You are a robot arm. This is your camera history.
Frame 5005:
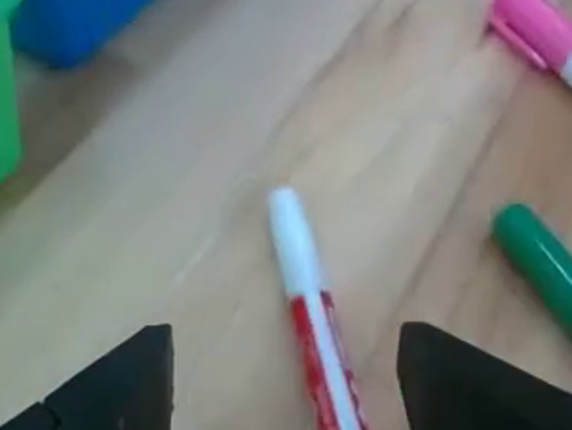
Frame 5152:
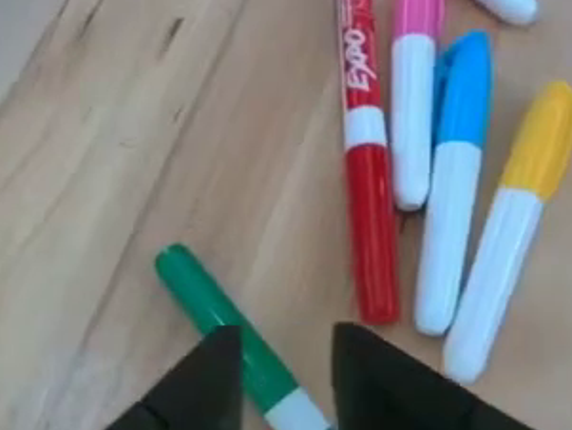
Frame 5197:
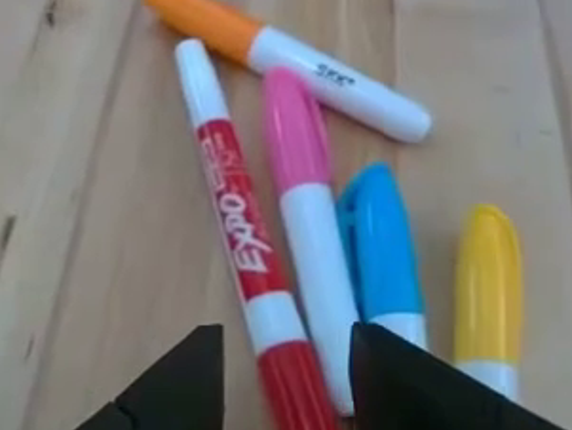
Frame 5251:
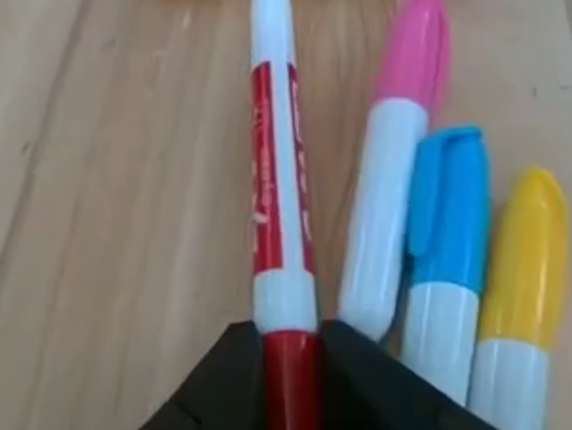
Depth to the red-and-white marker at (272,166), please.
~3.8 in
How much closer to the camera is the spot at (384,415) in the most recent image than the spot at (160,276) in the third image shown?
2.6 in
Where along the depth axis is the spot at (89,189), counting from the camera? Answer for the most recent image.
~4.2 in
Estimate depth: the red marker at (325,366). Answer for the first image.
~5.2 in
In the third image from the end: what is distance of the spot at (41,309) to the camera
~6.0 in
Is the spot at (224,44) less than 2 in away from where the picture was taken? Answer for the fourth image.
nope
